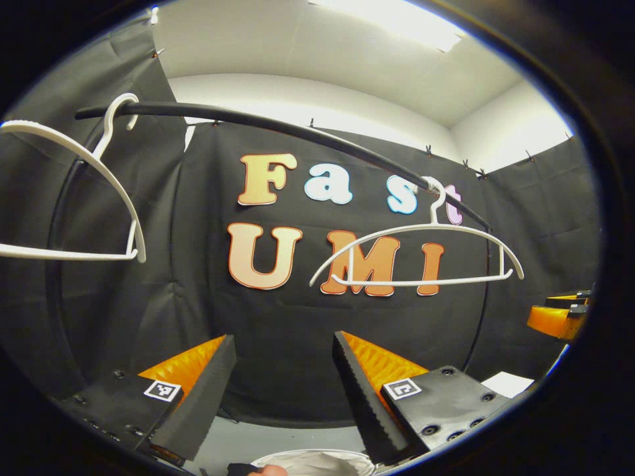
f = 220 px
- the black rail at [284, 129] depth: 210mm
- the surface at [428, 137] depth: 1782mm
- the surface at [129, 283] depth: 544mm
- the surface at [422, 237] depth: 996mm
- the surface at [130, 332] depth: 492mm
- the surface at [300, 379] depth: 769mm
